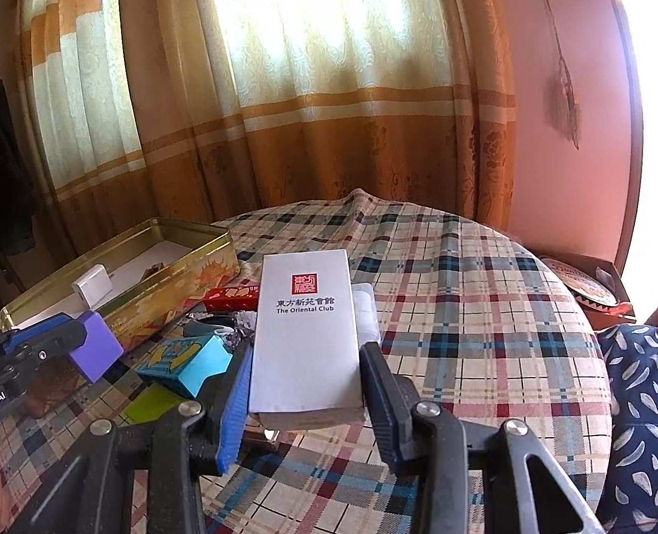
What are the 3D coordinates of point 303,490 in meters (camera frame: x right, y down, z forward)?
(-0.011, 0.111, 0.123)

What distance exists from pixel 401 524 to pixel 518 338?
0.144 meters

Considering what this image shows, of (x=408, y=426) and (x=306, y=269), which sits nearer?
(x=408, y=426)

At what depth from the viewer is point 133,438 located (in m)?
0.060

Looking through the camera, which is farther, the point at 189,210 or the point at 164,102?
the point at 189,210

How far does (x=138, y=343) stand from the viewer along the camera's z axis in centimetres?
23.5

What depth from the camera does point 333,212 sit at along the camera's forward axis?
0.443 meters

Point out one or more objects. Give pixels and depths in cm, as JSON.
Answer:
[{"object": "white cardboard box", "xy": [307, 326], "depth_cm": 11.5}]

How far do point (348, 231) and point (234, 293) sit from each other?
18.1 cm

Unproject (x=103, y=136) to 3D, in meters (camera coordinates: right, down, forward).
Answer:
(-0.805, -0.484, 0.818)

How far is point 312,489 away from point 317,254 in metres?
0.117

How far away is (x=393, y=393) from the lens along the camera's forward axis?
84 millimetres

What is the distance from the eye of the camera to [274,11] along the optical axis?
0.534m

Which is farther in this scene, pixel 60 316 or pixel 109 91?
pixel 109 91

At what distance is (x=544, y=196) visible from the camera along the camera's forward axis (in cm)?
65.6

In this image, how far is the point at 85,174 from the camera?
0.926 metres

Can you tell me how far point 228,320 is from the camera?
0.205 m

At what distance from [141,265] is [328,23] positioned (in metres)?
0.642
